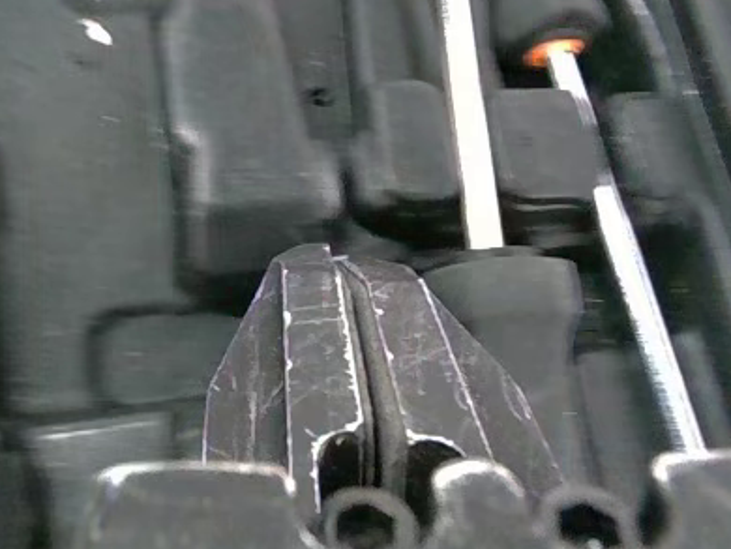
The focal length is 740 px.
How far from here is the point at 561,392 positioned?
0.10 metres

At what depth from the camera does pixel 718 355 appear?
117 millimetres

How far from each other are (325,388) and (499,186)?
57 millimetres

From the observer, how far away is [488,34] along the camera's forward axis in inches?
4.91

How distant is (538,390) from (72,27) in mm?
94

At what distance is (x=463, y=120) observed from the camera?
0.11 m

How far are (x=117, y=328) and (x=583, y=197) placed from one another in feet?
0.24

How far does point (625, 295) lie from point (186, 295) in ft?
0.22

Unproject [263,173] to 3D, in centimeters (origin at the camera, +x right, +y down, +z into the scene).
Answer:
(-1.5, -1.4, 10.4)

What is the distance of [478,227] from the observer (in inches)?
4.37

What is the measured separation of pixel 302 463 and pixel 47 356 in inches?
2.36

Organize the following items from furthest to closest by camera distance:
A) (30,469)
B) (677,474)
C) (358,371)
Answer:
(30,469)
(358,371)
(677,474)

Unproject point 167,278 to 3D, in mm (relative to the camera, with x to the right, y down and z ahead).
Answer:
(-30, 0, 111)

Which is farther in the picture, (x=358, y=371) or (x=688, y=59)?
(x=688, y=59)

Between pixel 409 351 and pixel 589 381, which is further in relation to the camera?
pixel 589 381

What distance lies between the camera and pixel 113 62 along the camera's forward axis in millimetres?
120

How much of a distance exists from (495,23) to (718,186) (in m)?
0.04

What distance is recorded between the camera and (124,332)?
107 mm

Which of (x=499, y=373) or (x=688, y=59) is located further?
(x=688, y=59)

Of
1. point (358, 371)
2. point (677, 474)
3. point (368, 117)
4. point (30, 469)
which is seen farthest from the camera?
point (368, 117)

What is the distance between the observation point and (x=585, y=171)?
117mm

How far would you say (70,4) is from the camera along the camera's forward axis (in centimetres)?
12.0

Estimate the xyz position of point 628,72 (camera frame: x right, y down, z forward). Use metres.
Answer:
(0.044, -0.034, 0.128)
